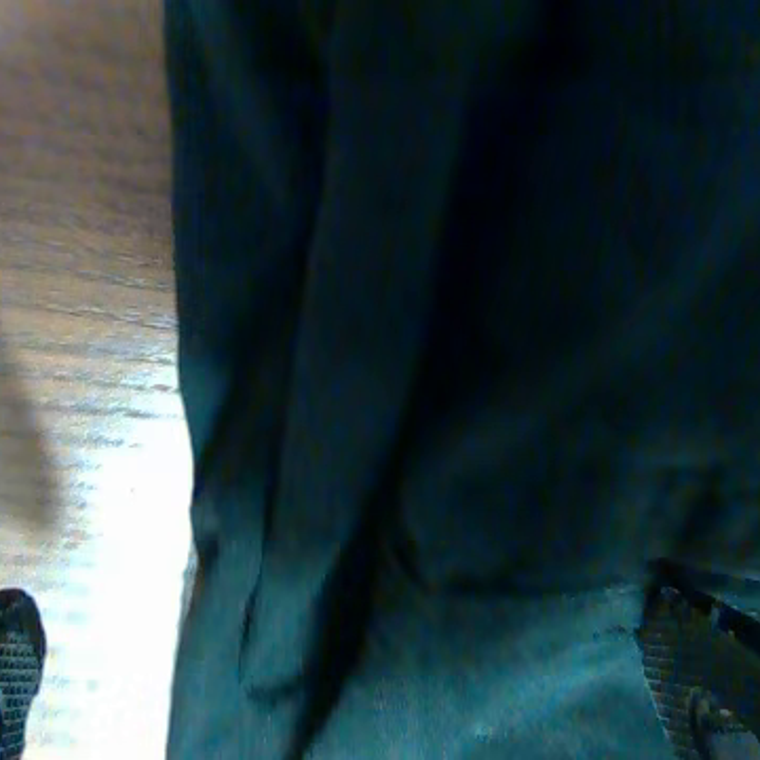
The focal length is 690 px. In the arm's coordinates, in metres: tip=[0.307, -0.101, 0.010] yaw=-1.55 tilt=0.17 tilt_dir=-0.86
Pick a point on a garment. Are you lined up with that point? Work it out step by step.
Garment: pixel (596, 241)
Spot straight below the gripper: (324, 552)
Error right in the picture ~ 0.040 m
Error up in the picture ~ 0.050 m
Picture right, in the arm's axes = (cos(yaw), sin(yaw)) = (cos(-1.55), sin(-1.55)) = (0.021, -1.000)
Picture up, in the arm's axes = (-sin(yaw), cos(yaw)) = (1.000, 0.021)
Move = error right * picture right + error up * picture up = 0.040 * (0.021, -1.000) + 0.050 * (1.000, 0.021) = (0.051, -0.039) m
Target = tip + move = (0.307, -0.101) + (0.051, -0.039) = (0.358, -0.140) m
Length of the move = sqrt(0.051**2 + (-0.039)**2) = 0.064 m
Lined up (within 0.02 m)? 0.064 >= 0.02, so no
